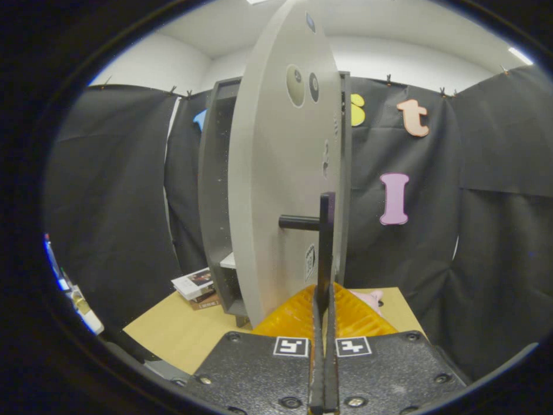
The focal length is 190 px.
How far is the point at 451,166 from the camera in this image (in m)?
0.37

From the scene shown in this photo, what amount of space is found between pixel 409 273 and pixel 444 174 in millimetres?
374

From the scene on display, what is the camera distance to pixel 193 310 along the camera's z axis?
12.85 inches

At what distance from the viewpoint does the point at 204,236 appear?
0.778ft

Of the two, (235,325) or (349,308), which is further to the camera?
(235,325)

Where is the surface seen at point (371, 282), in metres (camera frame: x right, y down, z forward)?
(0.283, 0.269, 0.501)

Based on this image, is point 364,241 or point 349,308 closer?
point 349,308

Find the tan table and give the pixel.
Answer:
(173, 331)

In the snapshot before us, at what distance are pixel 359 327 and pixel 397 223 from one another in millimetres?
491

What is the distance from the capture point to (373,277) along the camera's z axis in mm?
497

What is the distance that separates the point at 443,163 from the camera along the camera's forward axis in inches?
15.17

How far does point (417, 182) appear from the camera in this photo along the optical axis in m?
0.43

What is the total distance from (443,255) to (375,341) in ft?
1.99

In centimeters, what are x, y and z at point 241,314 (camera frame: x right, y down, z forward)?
(-6.4, 18.3, 25.0)

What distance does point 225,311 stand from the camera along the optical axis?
25.4cm

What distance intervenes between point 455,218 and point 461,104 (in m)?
0.42

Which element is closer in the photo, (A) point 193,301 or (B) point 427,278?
(A) point 193,301

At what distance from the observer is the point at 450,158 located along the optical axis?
37.2 cm
